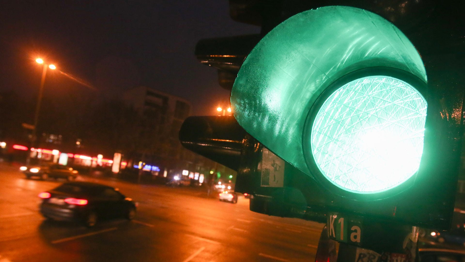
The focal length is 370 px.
- Can you tell whether the green traffic light lens at column 370, row 134 is broader than 40 centimetres? (Y/N)
- N
- camera to the green traffic light lens at column 370, row 134 distance pls
Answer in a sentence.
- That's 58.1 centimetres.
- camera to the traffic light hood at column 334, row 92 distance pls
Answer in a sentence.
- I'd estimate 60.8 centimetres.
